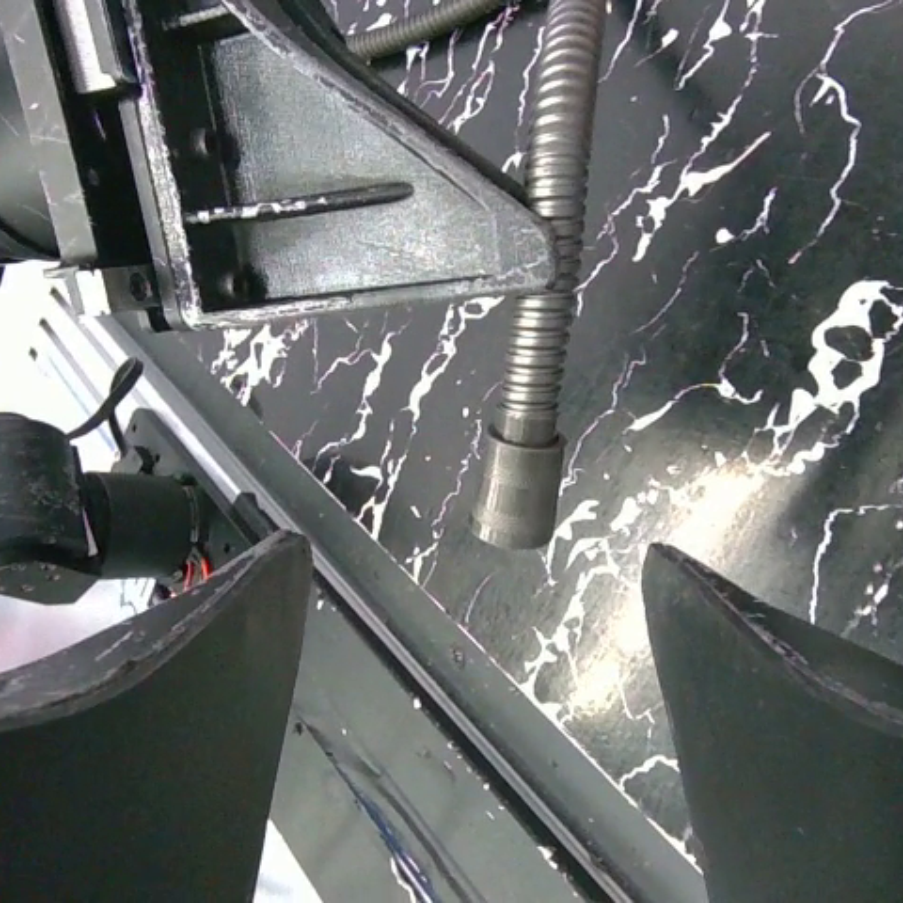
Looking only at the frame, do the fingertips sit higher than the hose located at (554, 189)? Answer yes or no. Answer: no
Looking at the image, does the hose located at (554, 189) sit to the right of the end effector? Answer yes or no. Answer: yes
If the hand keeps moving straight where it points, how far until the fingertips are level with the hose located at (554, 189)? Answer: 2.6 inches
